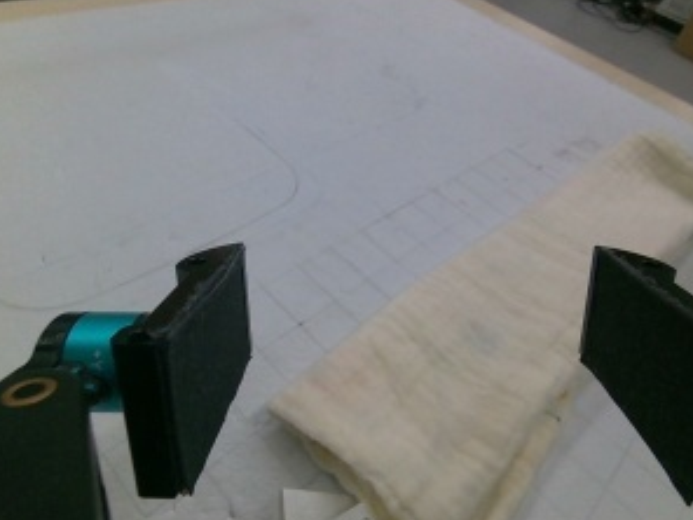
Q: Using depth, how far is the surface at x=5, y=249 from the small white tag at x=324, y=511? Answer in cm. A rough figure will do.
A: Around 16 cm.
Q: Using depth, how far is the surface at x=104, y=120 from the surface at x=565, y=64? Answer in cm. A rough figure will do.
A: Around 38 cm.
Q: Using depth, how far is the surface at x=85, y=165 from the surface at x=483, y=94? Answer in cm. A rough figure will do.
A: Around 27 cm.
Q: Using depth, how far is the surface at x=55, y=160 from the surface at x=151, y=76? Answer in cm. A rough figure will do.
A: Around 9 cm.
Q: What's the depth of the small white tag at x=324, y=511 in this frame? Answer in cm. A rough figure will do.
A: Around 15 cm.
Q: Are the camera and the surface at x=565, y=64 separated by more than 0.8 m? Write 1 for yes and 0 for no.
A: 0
